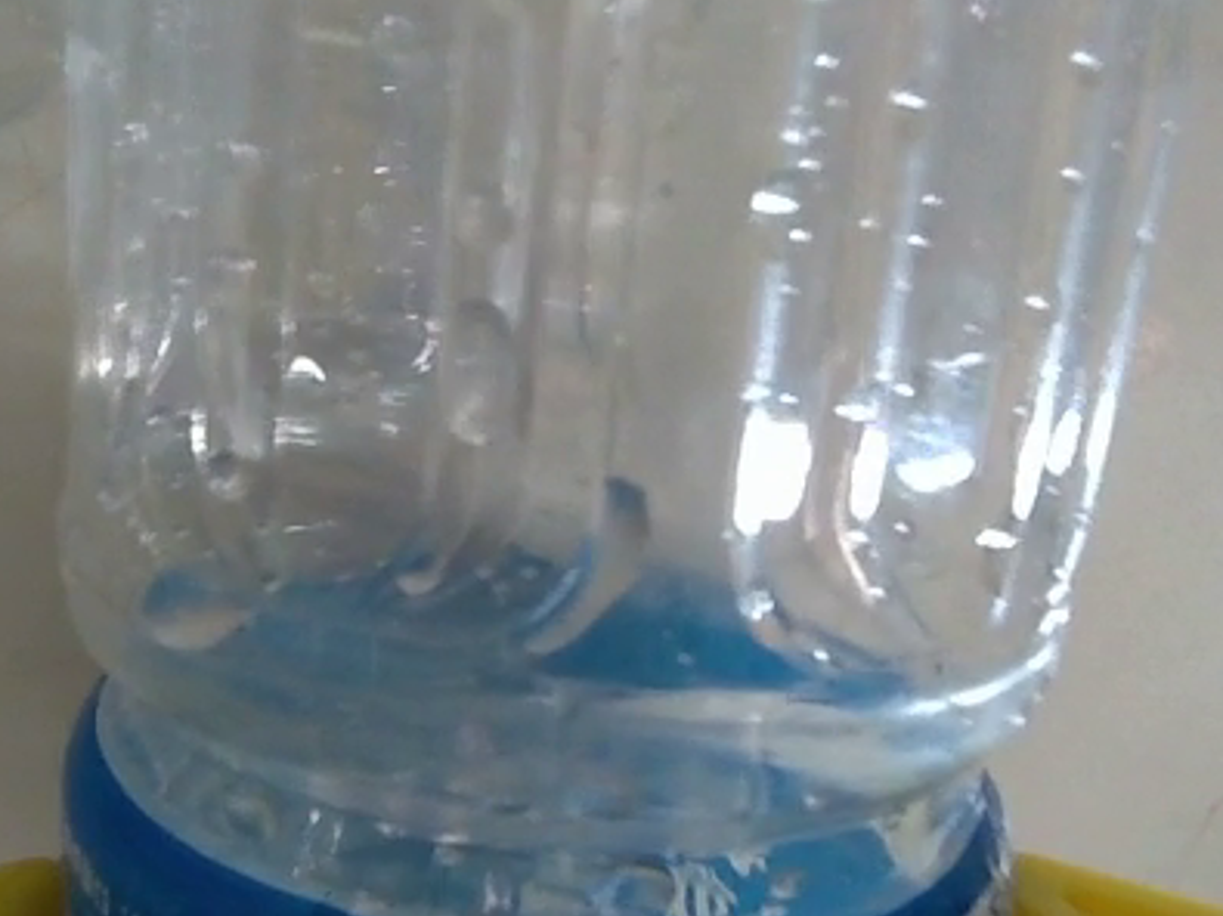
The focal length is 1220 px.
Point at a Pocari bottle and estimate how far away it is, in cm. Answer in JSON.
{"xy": [571, 221], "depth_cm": 10.5}
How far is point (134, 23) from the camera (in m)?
0.099
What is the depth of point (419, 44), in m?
0.103
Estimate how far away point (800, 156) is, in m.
0.108
